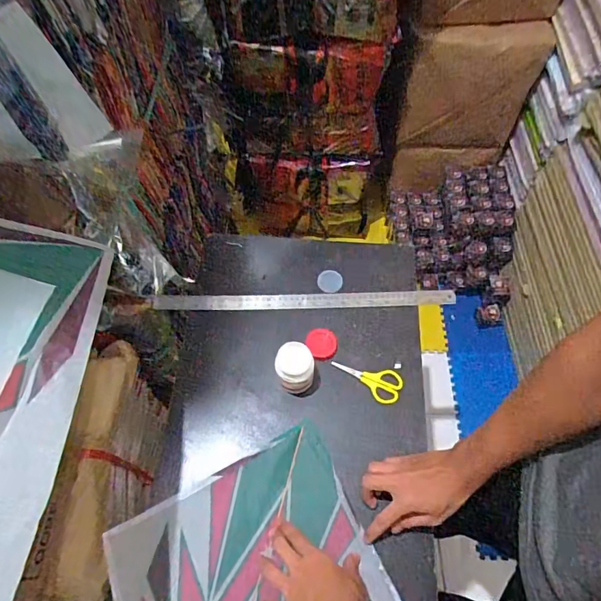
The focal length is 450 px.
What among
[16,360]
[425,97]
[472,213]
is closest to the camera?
[16,360]

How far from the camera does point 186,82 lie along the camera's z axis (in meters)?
1.057

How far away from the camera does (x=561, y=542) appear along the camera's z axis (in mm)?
435

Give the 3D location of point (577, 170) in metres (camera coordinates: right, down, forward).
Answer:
(0.721, -0.339, 1.161)

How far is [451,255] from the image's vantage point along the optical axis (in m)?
1.518

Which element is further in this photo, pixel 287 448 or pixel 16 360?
pixel 287 448

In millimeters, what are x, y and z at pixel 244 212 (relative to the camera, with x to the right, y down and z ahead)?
(-209, -325, 1653)

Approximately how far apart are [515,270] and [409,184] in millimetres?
459

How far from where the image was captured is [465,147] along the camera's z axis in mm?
1488

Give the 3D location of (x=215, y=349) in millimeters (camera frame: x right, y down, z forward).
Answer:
(-142, 81, 743)

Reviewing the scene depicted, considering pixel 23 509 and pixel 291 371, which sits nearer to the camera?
pixel 23 509

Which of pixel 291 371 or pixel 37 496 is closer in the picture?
pixel 37 496

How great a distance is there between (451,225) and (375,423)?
3.292 ft

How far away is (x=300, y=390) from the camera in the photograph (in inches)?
27.48

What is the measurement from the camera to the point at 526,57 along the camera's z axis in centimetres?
124.8

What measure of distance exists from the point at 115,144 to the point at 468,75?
108.6 centimetres

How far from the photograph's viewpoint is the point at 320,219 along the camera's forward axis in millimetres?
1633

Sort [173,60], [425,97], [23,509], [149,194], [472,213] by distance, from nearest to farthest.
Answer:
[23,509]
[149,194]
[173,60]
[425,97]
[472,213]

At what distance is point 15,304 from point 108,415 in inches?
17.16

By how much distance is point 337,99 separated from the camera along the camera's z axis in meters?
1.174

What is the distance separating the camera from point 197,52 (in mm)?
1127

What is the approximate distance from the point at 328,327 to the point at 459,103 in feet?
3.126

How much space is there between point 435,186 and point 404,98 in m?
0.402
